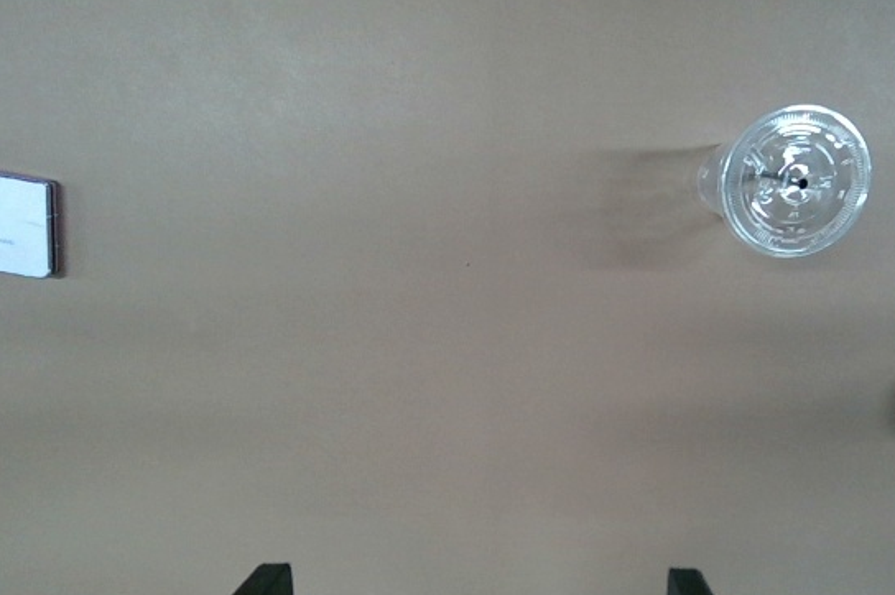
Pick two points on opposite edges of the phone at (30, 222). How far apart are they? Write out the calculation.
Real span: about 8.7 cm
Edge pixels: (30, 176), (30, 276)
Apparent span = 276 - 176 = 100 px
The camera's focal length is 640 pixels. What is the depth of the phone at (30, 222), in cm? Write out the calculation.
Depth = focal length * real span / apparent span = 640 * 8.7 / 100 = 55.7 cm
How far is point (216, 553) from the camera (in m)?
0.658
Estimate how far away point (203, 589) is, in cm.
67.1
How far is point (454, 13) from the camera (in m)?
0.519
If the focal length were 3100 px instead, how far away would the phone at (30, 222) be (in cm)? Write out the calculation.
Depth = focal length * real span / apparent span = 3100 * 8.7 / 100 = 269.7 cm
